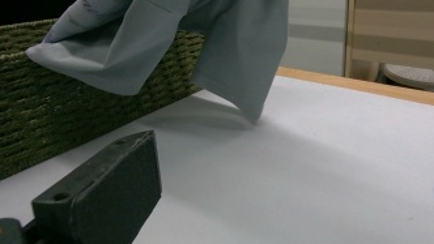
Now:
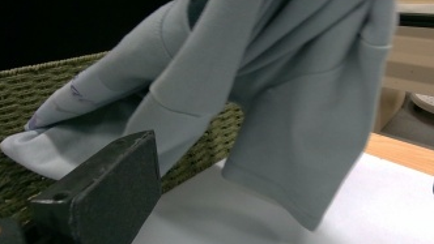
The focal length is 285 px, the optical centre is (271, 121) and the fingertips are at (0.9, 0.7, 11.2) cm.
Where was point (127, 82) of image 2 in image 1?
out of view
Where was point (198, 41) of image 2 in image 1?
out of view
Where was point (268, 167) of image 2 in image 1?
[223, 73]
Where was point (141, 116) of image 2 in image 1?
[133, 10]
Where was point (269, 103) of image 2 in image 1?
[223, 25]
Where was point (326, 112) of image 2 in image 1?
[258, 25]
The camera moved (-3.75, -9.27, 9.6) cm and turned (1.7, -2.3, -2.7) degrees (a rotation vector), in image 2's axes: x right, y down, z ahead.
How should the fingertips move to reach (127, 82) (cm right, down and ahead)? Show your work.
Match in image 1: out of view, so can't triangulate
Depth: about 17.6 cm
Right of the camera = (x - centre x) * depth / focal length = (127 - 271) * 17.6 / 285 = -8.9 cm
Down from the camera = (y - centre y) * depth / focal length = (82 - 121) * 17.6 / 285 = -2.4 cm
Offset = (right, down, depth) - fingertips = (-8.9, -2.4, 17.6) - (0.9, 0.7, 11.2) = (-9.8, -3.1, 6.4) cm
Is that point where the fingertips would close? no
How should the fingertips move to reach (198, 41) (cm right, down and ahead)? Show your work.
Match in image 1: out of view, so can't triangulate
Depth: about 13.7 cm
Right of the camera = (x - centre x) * depth / focal length = (198 - 271) * 13.7 / 285 = -3.5 cm
Down from the camera = (y - centre y) * depth / focal length = (41 - 121) * 13.7 / 285 = -3.8 cm
Offset = (right, down, depth) - fingertips = (-3.5, -3.8, 13.7) - (0.9, 0.7, 11.2) = (-4.4, -4.5, 2.5) cm
Is that point where the fingertips would close? no
